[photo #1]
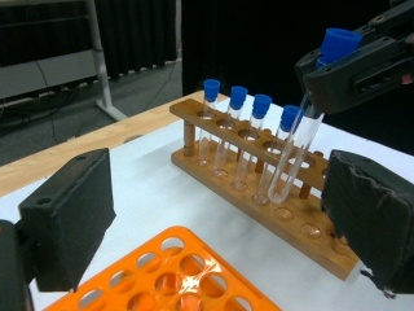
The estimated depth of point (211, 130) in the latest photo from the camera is thirty centimetres.
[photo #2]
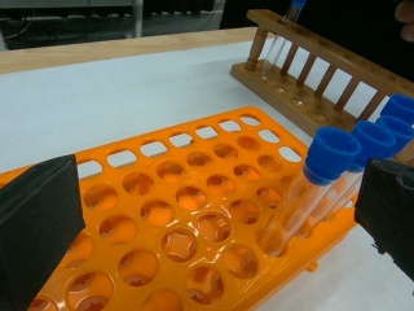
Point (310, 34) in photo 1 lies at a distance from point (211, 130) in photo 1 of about eighty-five centimetres.
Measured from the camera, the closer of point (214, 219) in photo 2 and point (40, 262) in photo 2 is point (40, 262) in photo 2.
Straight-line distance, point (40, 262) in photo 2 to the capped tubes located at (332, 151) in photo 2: nine centimetres.
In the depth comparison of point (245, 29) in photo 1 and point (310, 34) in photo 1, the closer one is point (310, 34) in photo 1.
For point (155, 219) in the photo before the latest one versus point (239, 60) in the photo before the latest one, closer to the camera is point (155, 219) in the photo before the latest one.
